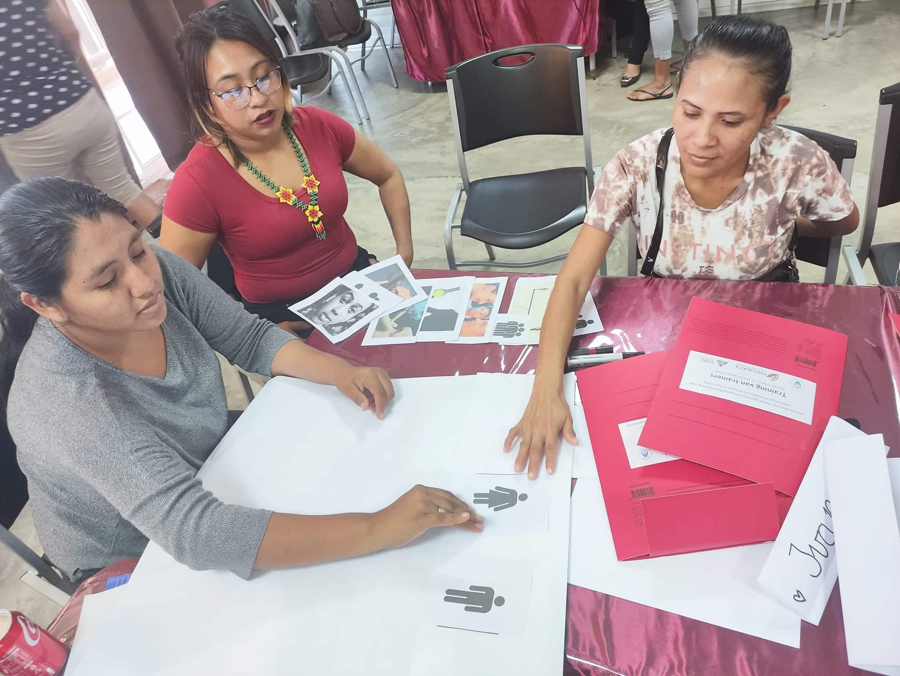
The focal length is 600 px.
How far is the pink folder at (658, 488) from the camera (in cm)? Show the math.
Endpoints: (663, 351), (708, 550)
Real span ≈ 25.4 cm
Span in the image = √((708 − 663)² + (550 − 351)²) = 204 px
Distance = focal length × real span / span in the image = 600 × 25.4 / 204 = 74.7 cm
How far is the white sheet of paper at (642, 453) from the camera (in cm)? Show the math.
Endpoints: (641, 418), (654, 464)
Real span ≈ 6.8 cm
Span in the image = √((654 − 641)² + (464 − 418)²) = 48 px
Distance = focal length × real span / span in the image = 600 × 6.8 / 48 = 85.0 cm
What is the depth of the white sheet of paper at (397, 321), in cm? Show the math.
Endpoints: (365, 345), (430, 285)
Real span ≈ 18.3 cm
Span in the image = √((430 − 365)² + (345 − 285)²) = 88 px
Distance = focal length × real span / span in the image = 600 × 18.3 / 88 = 124.8 cm
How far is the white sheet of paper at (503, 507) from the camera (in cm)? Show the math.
Endpoints: (446, 488), (549, 490)
Real span ≈ 14.6 cm
Span in the image = √((549 − 446)² + (490 − 488)²) = 103 px
Distance = focal length × real span / span in the image = 600 × 14.6 / 103 = 85.0 cm
